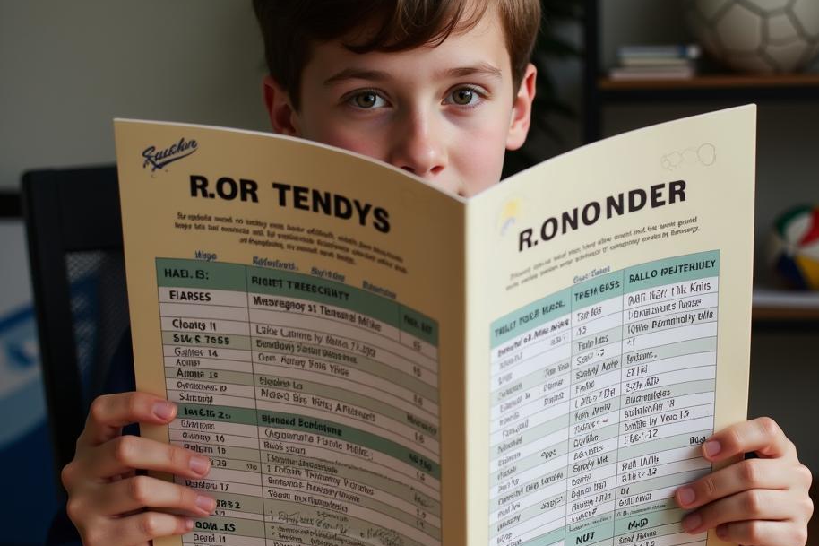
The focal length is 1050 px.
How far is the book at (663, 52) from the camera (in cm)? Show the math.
Endpoints: (616, 55), (700, 51)
Physical size ≈ 15.2 cm
Size in the image = √((700 − 616)² + (55 − 51)²) = 84 px
Distance from the camera = focal length × physical size / size in the image = 1050 × 15.2 / 84 = 190.0 cm
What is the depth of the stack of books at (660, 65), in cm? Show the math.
Endpoints: (610, 68), (697, 66)
Physical size ≈ 15.8 cm
Size in the image = √((697 − 610)² + (68 − 66)²) = 87 px
Distance from the camera = focal length × physical size / size in the image = 1050 × 15.8 / 87 = 190.7 cm
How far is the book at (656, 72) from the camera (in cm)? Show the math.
Endpoints: (608, 75), (695, 71)
Physical size ≈ 15.6 cm
Size in the image = √((695 − 608)² + (75 − 71)²) = 87 px
Distance from the camera = focal length × physical size / size in the image = 1050 × 15.6 / 87 = 188.3 cm
